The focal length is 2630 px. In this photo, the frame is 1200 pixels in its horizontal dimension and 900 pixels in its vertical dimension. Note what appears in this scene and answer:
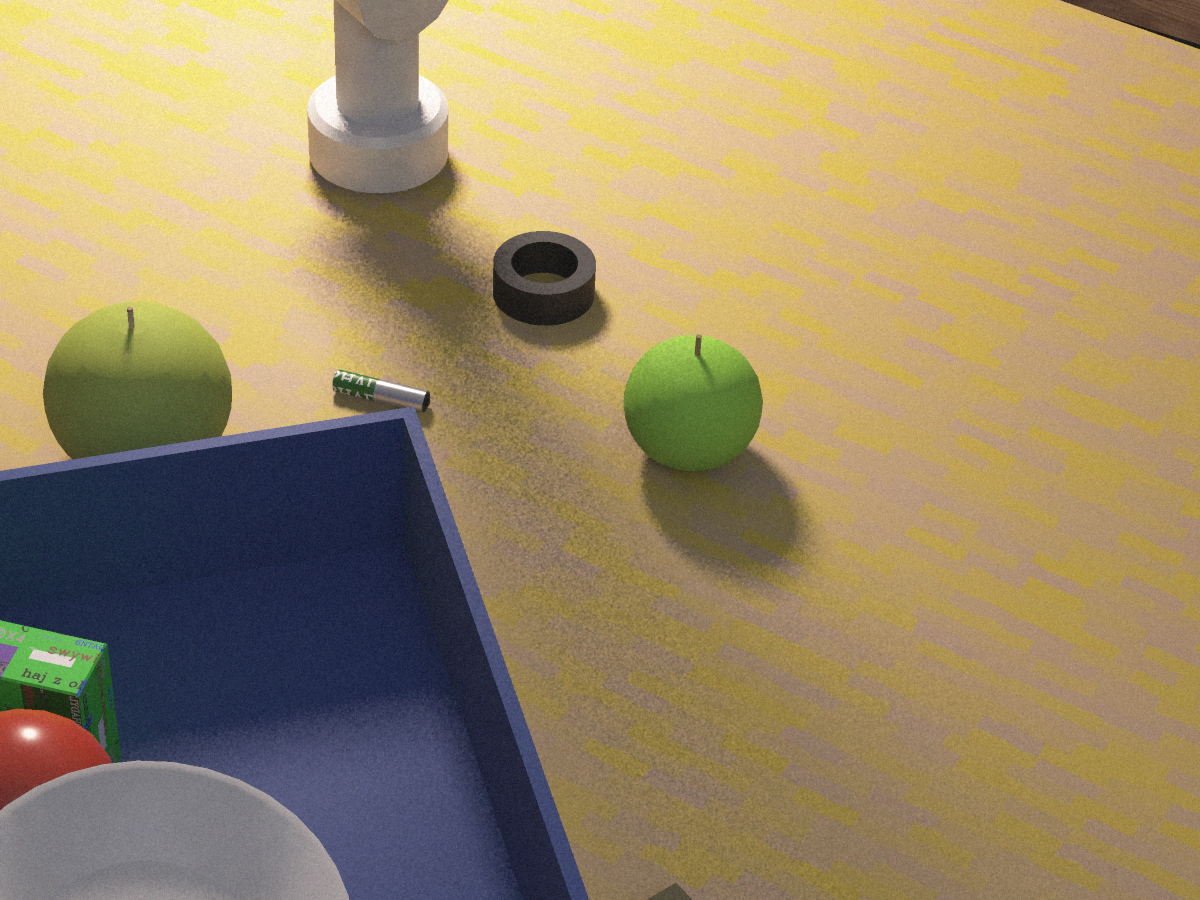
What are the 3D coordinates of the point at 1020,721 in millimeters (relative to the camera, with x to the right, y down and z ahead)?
(172, 111, 1072)

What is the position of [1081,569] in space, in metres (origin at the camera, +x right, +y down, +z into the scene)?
(0.209, 0.052, 1.139)

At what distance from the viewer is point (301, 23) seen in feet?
4.69

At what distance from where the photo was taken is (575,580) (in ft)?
3.68

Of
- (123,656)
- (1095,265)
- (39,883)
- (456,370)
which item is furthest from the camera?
(1095,265)

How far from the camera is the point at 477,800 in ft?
3.36

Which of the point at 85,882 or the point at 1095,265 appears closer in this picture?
the point at 85,882

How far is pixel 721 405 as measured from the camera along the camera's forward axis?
44.81 inches

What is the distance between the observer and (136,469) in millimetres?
1059

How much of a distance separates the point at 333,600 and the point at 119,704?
102 mm

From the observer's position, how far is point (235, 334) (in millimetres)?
1233

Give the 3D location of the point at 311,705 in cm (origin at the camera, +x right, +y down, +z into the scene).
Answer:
(-11.6, 10.3, 105.8)

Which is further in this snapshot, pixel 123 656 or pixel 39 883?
pixel 123 656

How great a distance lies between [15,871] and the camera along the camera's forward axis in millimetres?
908

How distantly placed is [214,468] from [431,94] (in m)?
0.32

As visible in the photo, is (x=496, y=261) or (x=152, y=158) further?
(x=152, y=158)

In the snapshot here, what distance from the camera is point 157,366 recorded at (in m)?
1.11

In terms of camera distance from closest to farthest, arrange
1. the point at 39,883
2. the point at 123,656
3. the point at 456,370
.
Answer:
the point at 39,883, the point at 123,656, the point at 456,370

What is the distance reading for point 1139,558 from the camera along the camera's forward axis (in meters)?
1.15

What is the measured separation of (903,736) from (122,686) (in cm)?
31.6

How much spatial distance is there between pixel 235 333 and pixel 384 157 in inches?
5.06

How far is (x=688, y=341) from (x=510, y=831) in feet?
0.86

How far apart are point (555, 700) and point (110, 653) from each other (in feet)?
0.60
